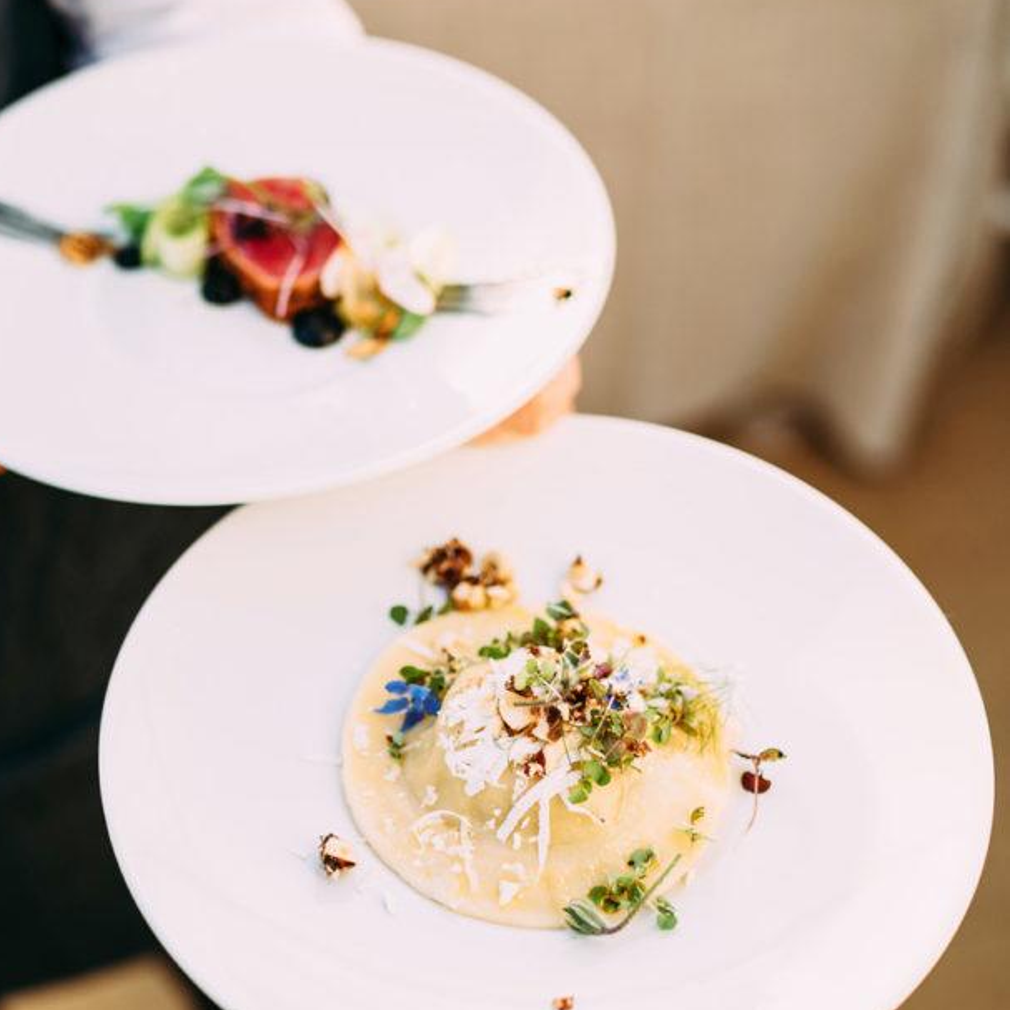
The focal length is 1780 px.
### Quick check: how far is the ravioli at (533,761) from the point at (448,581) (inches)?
3.2 inches

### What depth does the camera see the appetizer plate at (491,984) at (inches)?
20.8 inches

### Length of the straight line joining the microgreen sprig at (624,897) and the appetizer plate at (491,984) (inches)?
2.0 inches

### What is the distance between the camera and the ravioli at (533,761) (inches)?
22.5 inches

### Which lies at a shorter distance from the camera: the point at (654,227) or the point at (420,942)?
the point at (420,942)

